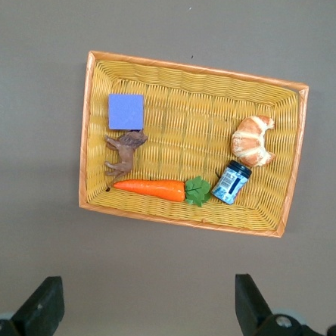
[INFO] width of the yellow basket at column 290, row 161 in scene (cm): 39.7
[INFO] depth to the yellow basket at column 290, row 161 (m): 0.545
